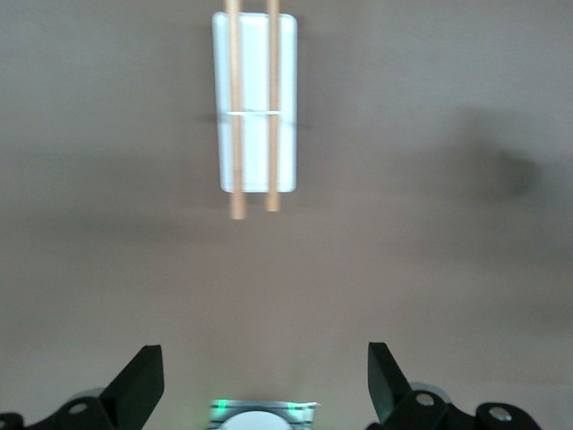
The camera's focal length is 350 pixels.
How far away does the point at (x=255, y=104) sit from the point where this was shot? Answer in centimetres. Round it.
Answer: Approximately 48 centimetres.
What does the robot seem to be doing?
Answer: Probably reaching for the rods or the pale object under them
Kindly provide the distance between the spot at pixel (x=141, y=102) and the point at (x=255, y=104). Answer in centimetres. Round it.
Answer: Approximately 16 centimetres.
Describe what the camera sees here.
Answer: A pale, rounded rectangular object lies on a plain grey-brown surface, with two light brown rods running lengthwise over it and past its lower edge. Two black gripper fingers reach in from the bottom corners, and part of a device with a green glow shows between them. A blurry dark shadow falls on the right side of the surface.
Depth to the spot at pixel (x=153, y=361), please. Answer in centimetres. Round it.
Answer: Approximately 14 centimetres.
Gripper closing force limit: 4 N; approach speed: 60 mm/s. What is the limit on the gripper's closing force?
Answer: 4 N
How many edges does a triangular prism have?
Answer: Nine
